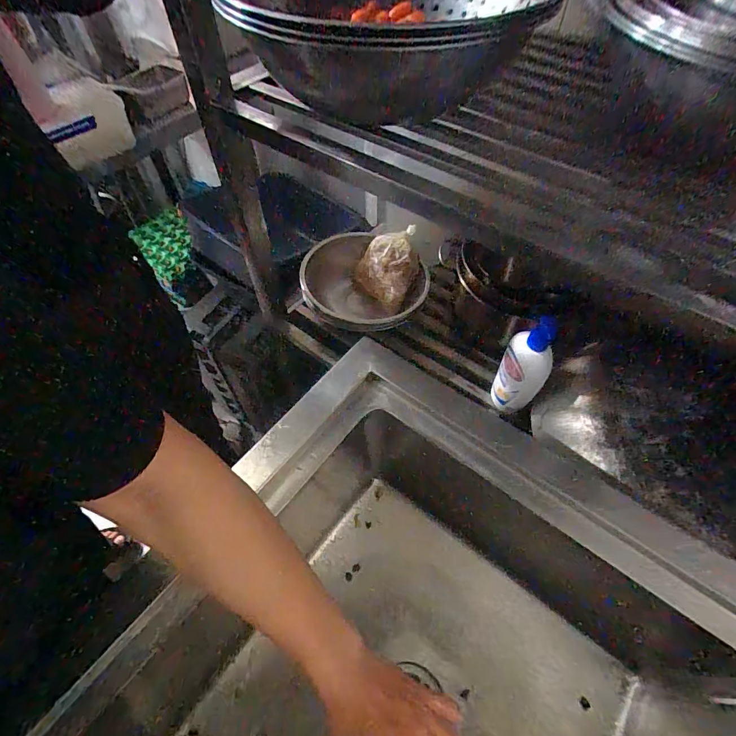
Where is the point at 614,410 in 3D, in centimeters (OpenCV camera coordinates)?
(34.7, 5.9, 57.5)

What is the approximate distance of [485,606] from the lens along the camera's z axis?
662 mm

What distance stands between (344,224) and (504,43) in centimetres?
58.2

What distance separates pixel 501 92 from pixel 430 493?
0.604 m

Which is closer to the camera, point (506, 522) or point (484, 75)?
point (484, 75)

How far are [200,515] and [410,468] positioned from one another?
46.5 cm

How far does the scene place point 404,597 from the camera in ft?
2.256

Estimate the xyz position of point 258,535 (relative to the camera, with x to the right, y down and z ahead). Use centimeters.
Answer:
(-8.9, 13.7, 33.3)

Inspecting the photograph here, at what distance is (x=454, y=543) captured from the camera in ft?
2.306

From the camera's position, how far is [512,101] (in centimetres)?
53.2

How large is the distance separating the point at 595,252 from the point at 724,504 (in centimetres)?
37.6

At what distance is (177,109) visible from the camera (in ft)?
2.323

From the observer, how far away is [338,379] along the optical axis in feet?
1.870

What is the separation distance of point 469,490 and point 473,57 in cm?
60.4

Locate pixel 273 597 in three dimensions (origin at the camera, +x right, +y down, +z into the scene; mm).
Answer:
(-78, 189, 336)

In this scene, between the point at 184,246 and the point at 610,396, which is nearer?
the point at 610,396

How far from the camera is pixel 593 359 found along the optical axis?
631 millimetres

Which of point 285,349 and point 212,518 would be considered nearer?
point 212,518

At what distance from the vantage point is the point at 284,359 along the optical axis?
91.6 centimetres

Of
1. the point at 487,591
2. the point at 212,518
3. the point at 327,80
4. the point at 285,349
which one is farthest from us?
the point at 285,349

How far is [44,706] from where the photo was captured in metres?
0.366

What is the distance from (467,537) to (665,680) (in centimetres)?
30.9

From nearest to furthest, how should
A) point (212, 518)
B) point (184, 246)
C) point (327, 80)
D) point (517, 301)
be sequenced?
1. point (212, 518)
2. point (327, 80)
3. point (517, 301)
4. point (184, 246)
